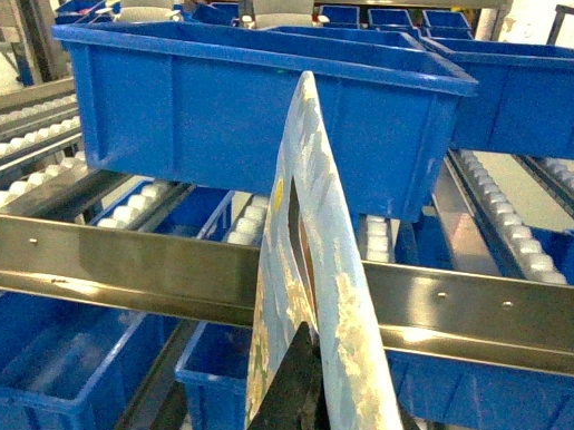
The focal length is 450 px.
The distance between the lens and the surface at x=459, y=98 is 48 centimetres.
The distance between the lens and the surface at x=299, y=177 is 12 centimetres.
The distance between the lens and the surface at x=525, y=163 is 87 centimetres.
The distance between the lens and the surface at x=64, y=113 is 106 centimetres.
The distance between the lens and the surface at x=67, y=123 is 91 centimetres.
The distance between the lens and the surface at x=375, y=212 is 55 centimetres.
